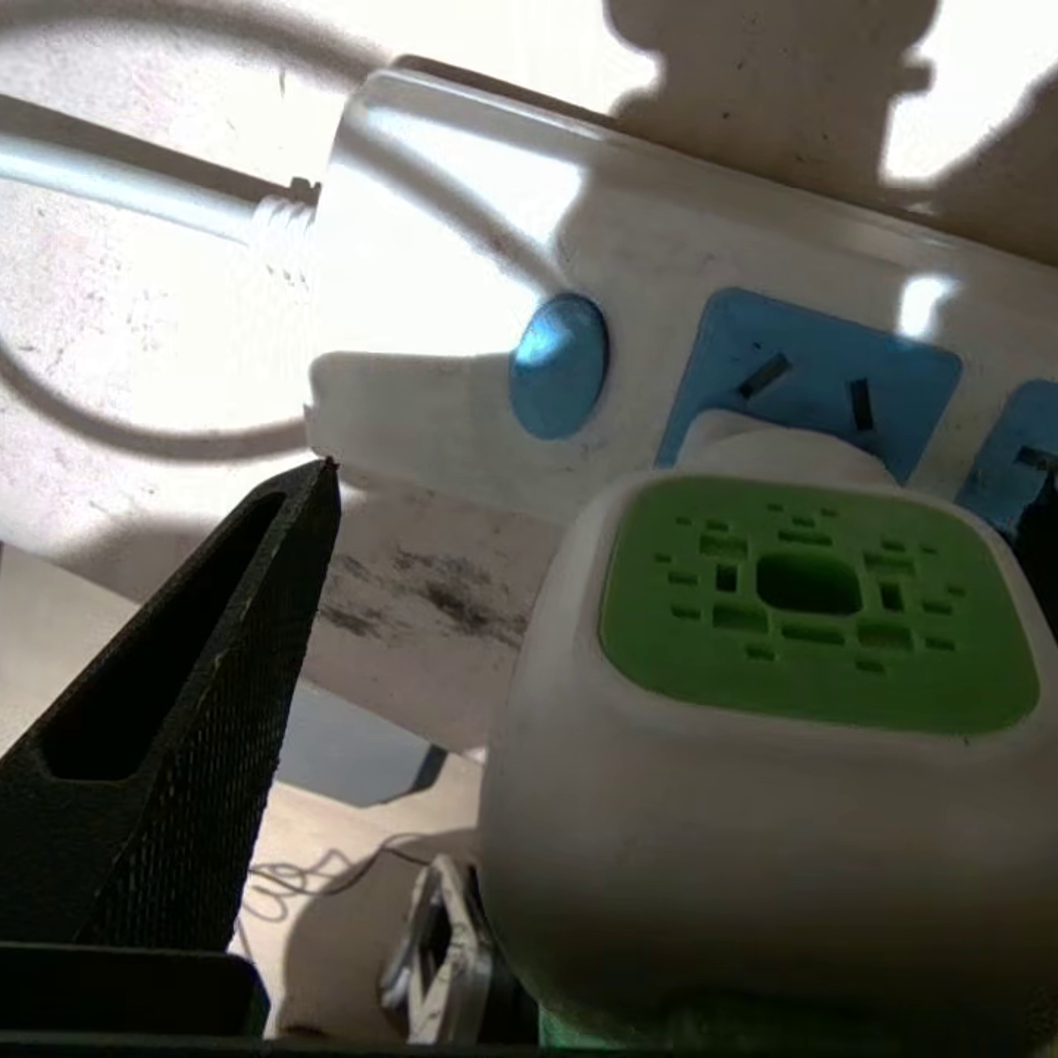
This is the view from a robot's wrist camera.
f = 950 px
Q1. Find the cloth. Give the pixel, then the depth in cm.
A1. can't see any cloth

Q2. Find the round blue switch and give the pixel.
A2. x=557, y=366

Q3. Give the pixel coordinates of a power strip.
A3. x=986, y=369

